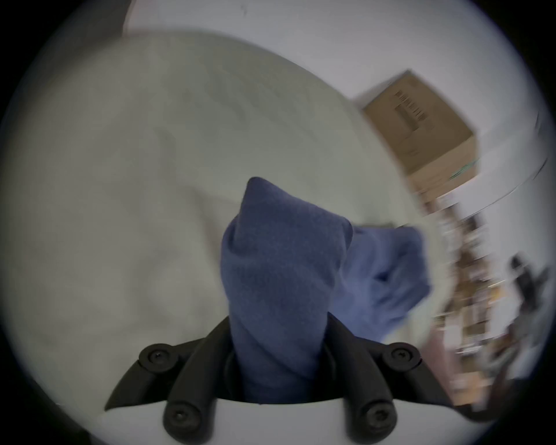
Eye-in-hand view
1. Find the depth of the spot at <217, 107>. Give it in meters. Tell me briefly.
0.182m.
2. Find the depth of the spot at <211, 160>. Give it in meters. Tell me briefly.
0.153m.
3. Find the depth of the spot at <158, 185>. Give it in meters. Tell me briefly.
0.118m.
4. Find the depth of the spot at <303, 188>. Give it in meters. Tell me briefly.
0.204m.
